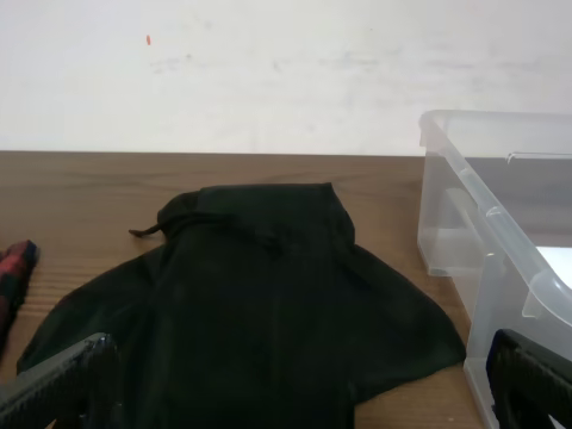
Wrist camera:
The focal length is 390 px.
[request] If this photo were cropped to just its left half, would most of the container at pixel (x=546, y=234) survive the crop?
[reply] no
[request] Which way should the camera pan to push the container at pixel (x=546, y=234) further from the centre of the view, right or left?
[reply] left
